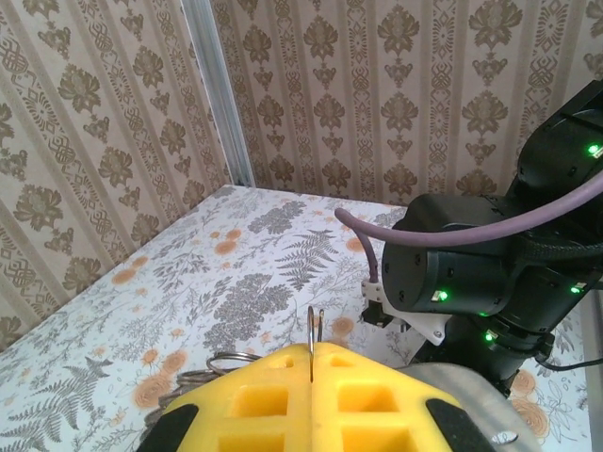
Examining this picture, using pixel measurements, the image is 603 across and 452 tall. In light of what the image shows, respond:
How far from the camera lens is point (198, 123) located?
31.45 inches

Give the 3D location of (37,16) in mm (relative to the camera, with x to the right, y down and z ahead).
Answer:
(-378, -297, 515)

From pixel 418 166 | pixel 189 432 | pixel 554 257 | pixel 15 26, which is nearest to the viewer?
pixel 189 432

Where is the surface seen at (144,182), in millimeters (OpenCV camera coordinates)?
(-308, -85, 704)

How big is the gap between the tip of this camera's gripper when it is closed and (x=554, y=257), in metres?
0.173

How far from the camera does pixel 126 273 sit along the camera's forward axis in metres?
0.646

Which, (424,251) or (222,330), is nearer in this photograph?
(424,251)

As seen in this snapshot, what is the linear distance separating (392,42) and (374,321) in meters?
0.490

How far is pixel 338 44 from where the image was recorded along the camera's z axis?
0.647 m

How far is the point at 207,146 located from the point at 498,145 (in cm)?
59.2

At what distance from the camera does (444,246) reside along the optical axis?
181 mm

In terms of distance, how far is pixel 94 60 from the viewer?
58.9cm

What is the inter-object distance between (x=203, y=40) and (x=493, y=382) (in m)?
0.777

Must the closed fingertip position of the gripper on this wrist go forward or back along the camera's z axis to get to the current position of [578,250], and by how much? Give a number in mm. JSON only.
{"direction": "forward", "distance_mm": 101}

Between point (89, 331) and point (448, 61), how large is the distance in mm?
688

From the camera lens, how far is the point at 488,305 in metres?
0.218

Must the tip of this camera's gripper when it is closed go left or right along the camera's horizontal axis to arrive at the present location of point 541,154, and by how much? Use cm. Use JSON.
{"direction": "right", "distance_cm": 14.0}

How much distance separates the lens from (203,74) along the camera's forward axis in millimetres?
788

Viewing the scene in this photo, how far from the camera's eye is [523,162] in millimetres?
232

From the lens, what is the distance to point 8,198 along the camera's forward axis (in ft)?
1.685

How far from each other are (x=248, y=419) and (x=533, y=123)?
654 millimetres

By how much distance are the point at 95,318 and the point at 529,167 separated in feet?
1.950

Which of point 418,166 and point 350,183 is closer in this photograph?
point 418,166

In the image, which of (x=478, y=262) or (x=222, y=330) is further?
(x=222, y=330)

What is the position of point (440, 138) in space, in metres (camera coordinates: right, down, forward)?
(0.241, -0.156, 0.650)

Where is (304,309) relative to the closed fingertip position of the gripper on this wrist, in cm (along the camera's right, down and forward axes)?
(-0.2, 8.0, 41.6)

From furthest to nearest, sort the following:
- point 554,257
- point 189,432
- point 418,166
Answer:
point 418,166
point 554,257
point 189,432
